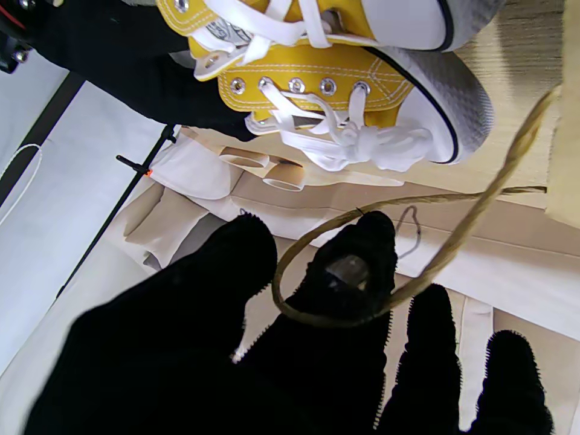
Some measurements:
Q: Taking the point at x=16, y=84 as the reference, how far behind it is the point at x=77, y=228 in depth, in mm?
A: 252
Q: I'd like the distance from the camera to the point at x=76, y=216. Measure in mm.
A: 1097
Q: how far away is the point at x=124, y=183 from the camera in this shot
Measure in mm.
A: 1175
